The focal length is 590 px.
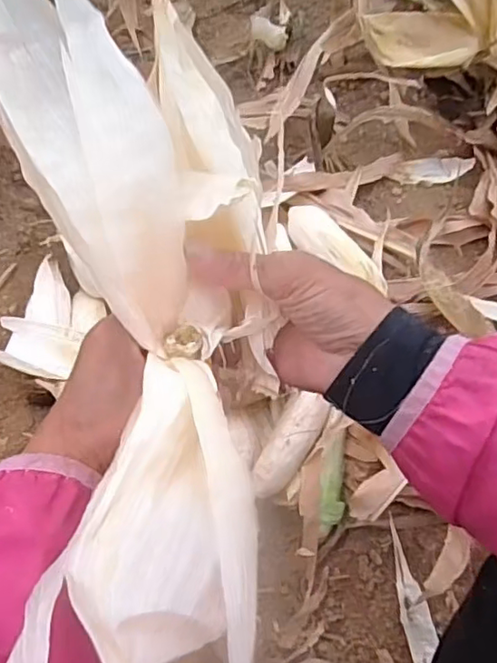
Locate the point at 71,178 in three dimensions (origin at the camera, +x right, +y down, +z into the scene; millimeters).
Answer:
(-86, -74, 278)

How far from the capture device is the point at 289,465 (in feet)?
2.386

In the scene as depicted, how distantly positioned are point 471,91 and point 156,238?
1200 mm

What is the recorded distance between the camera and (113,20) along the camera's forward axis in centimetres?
126.4

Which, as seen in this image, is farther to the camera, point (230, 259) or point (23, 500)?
point (230, 259)

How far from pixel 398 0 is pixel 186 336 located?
106.6cm

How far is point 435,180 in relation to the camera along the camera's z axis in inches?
39.19

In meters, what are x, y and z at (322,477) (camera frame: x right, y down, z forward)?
(0.088, 0.175, 0.713)

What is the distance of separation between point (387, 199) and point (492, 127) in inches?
10.83

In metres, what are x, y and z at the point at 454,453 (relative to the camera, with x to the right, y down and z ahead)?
(0.095, 0.056, 0.280)

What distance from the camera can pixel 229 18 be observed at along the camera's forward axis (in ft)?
4.681

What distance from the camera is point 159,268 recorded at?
291 millimetres

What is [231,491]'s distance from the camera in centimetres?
21.4

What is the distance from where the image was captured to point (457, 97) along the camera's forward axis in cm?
128.3

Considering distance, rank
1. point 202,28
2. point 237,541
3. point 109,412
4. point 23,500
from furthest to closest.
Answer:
point 202,28, point 109,412, point 23,500, point 237,541

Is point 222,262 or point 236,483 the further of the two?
point 222,262

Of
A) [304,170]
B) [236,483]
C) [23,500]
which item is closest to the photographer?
[236,483]

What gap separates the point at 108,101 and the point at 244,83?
104.7 centimetres

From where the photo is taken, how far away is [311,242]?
33.51 inches

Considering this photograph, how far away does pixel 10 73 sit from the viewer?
0.262 m

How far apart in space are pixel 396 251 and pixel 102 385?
2.184 ft

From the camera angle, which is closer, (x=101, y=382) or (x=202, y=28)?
(x=101, y=382)

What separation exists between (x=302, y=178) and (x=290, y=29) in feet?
1.396
